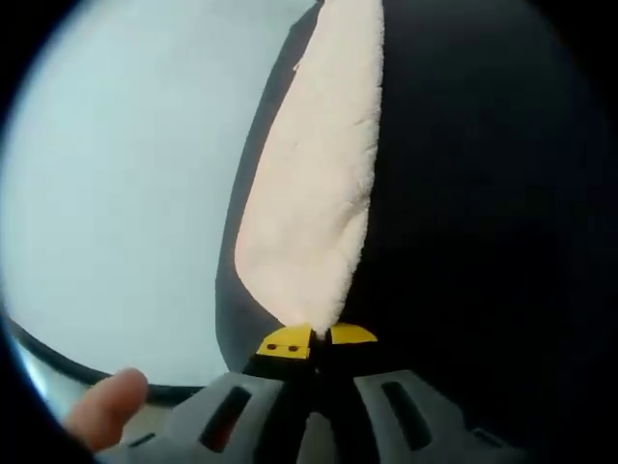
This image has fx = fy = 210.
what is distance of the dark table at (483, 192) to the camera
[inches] 2.3
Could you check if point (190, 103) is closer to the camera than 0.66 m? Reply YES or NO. YES
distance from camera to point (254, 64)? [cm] 46.3
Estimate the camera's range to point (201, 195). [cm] 43.2
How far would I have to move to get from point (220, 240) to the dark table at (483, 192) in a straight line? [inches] 19.7
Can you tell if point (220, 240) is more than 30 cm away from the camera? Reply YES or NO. YES
